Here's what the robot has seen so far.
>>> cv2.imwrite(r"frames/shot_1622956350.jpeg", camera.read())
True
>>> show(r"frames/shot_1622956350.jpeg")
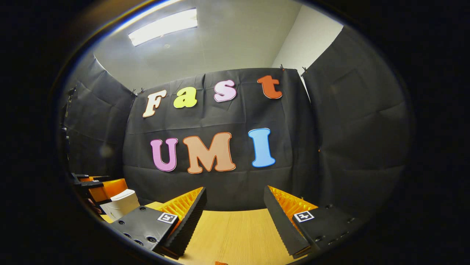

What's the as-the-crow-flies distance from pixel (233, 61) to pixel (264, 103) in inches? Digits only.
87.3
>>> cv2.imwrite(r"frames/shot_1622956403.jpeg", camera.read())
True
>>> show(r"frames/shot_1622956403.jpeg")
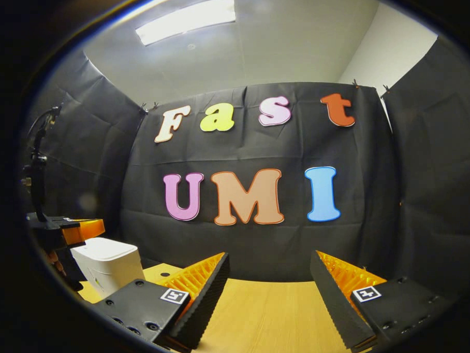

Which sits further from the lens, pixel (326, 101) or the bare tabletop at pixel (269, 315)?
pixel (326, 101)
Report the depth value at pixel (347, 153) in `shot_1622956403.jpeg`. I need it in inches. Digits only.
29.2
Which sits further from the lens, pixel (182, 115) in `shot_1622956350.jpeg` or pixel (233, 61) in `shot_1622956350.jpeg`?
pixel (233, 61) in `shot_1622956350.jpeg`
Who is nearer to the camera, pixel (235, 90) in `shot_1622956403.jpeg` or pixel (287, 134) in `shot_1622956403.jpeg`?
pixel (287, 134) in `shot_1622956403.jpeg`
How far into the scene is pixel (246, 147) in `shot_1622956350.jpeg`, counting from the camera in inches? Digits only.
32.4
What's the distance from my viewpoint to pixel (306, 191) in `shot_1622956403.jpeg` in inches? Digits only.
29.7
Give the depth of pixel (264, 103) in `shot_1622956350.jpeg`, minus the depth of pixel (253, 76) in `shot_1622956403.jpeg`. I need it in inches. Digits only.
-58.1
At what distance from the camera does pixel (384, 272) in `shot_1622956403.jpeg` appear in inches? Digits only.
19.6
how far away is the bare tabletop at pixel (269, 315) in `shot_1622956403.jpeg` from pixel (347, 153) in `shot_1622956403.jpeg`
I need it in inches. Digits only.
35.5
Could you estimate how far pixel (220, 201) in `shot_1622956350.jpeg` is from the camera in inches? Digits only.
30.2
